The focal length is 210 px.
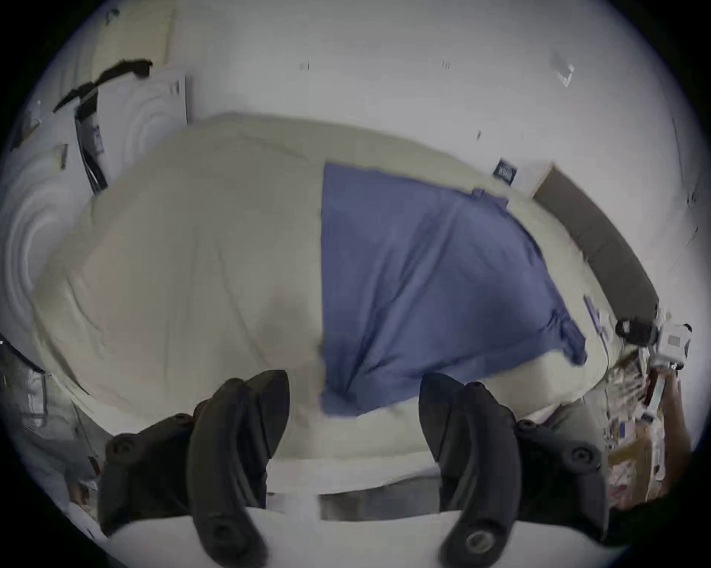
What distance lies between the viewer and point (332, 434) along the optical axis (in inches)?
6.80

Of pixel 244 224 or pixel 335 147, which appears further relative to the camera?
pixel 335 147

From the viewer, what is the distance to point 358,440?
177mm

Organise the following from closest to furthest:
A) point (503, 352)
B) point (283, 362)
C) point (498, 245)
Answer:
point (283, 362)
point (503, 352)
point (498, 245)

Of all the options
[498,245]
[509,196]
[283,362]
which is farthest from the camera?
[509,196]

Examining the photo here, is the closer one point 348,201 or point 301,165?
point 348,201

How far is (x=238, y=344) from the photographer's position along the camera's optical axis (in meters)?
0.198

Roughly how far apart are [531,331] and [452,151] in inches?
42.56

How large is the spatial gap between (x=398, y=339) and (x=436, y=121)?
3.762ft

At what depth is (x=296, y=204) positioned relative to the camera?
338mm

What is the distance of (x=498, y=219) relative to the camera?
0.528m

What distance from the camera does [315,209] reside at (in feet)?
1.118

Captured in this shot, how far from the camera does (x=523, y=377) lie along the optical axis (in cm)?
25.3

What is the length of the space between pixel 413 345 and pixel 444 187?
0.491m

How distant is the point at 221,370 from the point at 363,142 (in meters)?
0.777

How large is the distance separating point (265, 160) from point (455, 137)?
1.029 meters

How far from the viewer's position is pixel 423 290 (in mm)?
294

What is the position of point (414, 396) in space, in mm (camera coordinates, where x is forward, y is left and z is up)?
(209, -66, -125)

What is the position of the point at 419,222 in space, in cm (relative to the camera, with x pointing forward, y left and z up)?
(39.2, -12.5, 12.2)

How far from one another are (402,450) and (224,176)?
545 millimetres

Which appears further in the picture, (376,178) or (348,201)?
(376,178)

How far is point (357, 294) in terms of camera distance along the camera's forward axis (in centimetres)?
26.6

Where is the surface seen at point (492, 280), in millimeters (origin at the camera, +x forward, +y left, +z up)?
(356, -266, 8)
